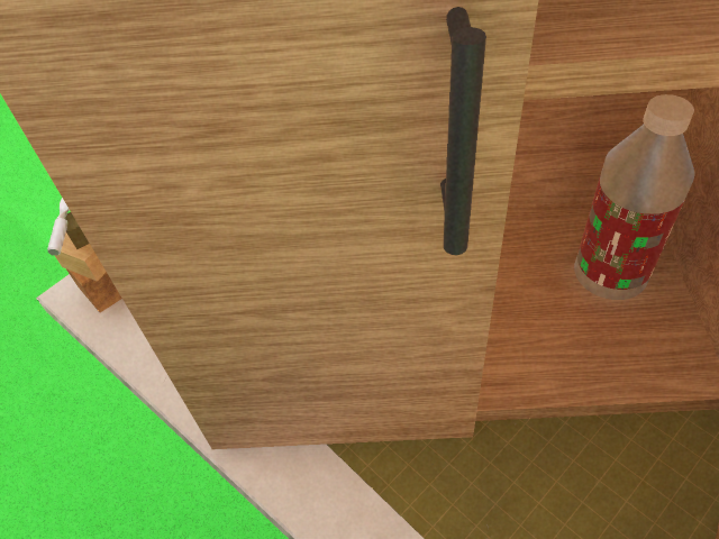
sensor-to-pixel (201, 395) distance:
0.449m
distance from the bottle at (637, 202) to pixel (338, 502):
0.319m
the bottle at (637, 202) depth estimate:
0.477m
